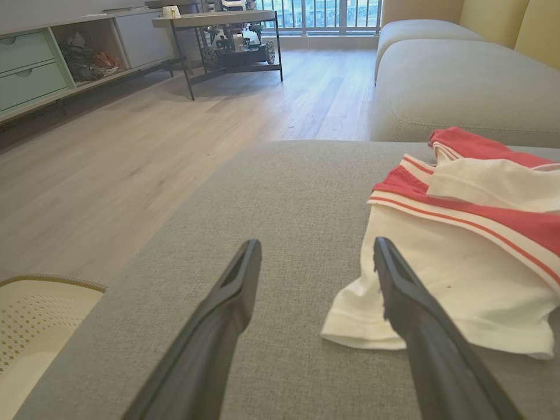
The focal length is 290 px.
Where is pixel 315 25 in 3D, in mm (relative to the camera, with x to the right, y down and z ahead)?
(348, -1826, 2728)

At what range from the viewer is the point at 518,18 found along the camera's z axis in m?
0.985

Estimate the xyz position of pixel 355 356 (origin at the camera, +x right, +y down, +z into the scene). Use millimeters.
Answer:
(46, 89, 171)

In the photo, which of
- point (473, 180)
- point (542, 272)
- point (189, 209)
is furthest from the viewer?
point (189, 209)

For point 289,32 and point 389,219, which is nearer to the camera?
point 389,219

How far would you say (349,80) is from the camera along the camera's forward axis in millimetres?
1838

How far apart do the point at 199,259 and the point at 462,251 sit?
209mm

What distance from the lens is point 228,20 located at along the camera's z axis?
1.567m

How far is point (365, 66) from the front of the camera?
207.3 centimetres

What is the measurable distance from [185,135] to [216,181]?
1.078 metres

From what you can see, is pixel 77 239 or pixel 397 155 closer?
pixel 397 155

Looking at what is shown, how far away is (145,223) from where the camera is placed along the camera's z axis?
0.894 m

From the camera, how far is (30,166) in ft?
4.132

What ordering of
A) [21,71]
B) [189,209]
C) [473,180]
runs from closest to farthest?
[473,180]
[189,209]
[21,71]

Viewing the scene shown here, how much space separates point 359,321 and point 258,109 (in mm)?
1484

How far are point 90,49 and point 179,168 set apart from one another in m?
1.338

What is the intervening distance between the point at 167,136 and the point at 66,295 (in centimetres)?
89.5

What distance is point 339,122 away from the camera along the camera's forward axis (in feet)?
4.346

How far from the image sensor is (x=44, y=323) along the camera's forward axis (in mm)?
673

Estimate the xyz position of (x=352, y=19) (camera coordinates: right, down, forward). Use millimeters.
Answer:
(682, -1831, 2596)

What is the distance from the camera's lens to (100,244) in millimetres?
837

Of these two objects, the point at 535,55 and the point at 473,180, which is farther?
the point at 535,55

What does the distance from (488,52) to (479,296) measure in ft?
3.593
